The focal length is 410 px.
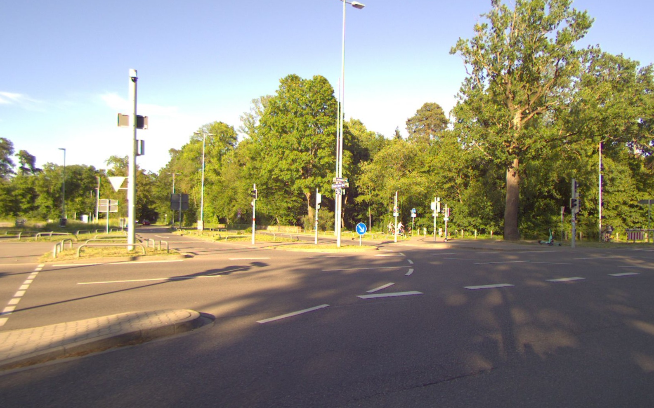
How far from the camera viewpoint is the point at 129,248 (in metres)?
13.5

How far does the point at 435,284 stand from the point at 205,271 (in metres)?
5.11

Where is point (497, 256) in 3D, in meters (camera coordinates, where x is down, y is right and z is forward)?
(1.84, 6.24, 15.04)

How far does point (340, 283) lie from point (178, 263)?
4.88 m

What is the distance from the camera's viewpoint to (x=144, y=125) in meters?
14.2

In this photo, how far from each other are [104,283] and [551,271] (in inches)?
428

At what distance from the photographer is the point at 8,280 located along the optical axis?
7.71 meters

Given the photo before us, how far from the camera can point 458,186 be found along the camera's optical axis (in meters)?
54.9

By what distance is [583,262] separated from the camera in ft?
44.6

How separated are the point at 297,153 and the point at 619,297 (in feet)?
150

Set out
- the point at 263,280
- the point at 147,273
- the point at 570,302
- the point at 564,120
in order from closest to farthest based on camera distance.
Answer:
the point at 570,302, the point at 263,280, the point at 147,273, the point at 564,120

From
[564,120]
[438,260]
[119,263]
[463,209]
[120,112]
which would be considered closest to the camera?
[119,263]

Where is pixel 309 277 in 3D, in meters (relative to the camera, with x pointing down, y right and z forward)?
(1.54, -0.40, 8.79)

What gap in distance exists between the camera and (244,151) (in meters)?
68.1

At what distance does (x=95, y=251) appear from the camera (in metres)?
12.3

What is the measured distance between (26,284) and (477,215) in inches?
1777

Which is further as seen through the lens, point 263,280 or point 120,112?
point 120,112

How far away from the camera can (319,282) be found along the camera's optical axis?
838 centimetres

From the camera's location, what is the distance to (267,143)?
193 feet

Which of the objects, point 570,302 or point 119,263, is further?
point 119,263

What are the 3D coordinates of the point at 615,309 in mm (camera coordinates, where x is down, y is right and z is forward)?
(1639, 4663, 6645)

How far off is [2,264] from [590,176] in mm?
43110

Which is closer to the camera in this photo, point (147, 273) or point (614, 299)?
point (614, 299)
